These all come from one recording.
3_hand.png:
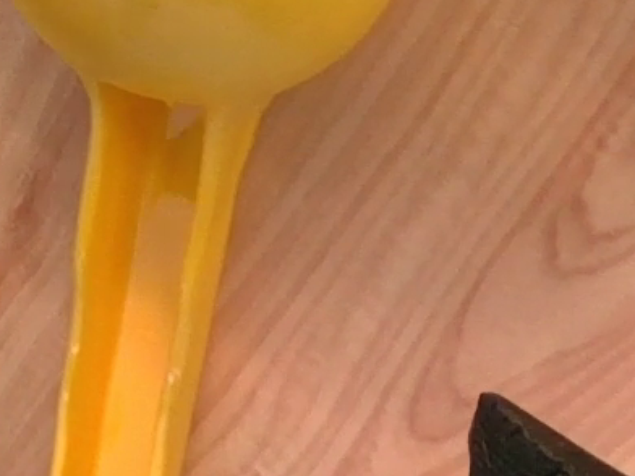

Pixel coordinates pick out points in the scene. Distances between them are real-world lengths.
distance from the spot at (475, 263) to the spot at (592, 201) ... 0.02 metres
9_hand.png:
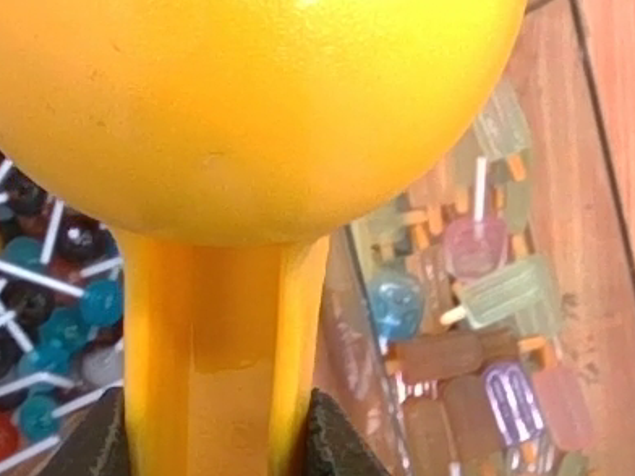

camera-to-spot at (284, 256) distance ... 0.12 metres
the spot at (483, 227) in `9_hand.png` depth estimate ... 0.36 metres
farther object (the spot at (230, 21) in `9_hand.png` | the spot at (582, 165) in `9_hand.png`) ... the spot at (582, 165) in `9_hand.png`
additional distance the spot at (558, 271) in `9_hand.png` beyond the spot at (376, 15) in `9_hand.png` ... 0.27 metres
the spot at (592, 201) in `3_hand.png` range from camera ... 0.17 metres
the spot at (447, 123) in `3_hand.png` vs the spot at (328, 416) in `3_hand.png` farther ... the spot at (328, 416) in `3_hand.png`
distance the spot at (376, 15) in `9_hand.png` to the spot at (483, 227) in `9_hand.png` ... 0.27 metres
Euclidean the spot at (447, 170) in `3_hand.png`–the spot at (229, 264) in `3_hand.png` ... 0.04 metres
